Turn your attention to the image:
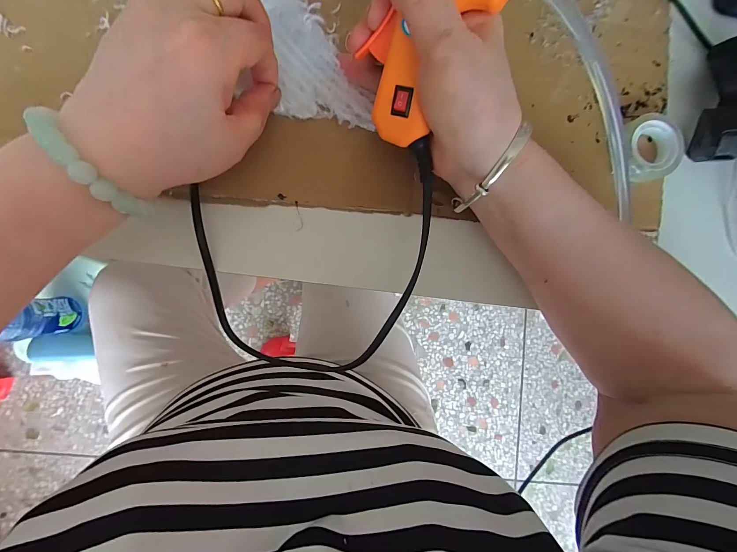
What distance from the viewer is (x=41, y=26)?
0.706 ft

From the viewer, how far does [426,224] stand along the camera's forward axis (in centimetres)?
21.3

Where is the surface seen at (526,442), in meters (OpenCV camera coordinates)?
(0.486, 0.512, 1.041)

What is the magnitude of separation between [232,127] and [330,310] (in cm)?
27.1

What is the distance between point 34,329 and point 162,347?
1.054ft

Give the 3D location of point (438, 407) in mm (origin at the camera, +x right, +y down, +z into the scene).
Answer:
(210, 395, 1016)

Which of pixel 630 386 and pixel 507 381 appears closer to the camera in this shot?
pixel 630 386

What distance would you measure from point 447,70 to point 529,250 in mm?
109

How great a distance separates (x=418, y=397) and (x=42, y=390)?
108.2 centimetres

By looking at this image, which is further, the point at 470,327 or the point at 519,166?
the point at 470,327

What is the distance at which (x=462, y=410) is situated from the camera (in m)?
1.026

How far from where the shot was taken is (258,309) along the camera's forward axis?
98.2 cm

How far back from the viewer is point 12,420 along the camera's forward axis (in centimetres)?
90.9

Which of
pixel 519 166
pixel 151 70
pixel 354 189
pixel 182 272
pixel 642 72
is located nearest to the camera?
pixel 151 70

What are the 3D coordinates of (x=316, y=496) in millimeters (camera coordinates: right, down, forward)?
(-27, 113, 174)

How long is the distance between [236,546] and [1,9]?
1.111 ft

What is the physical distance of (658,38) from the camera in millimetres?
263

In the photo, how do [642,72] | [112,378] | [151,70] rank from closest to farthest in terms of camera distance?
[151,70]
[642,72]
[112,378]

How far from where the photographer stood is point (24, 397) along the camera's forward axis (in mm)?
910

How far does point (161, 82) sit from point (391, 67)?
0.376 feet

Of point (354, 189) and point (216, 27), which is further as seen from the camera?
point (354, 189)

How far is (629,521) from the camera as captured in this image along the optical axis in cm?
16.0

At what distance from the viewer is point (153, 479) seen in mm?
150
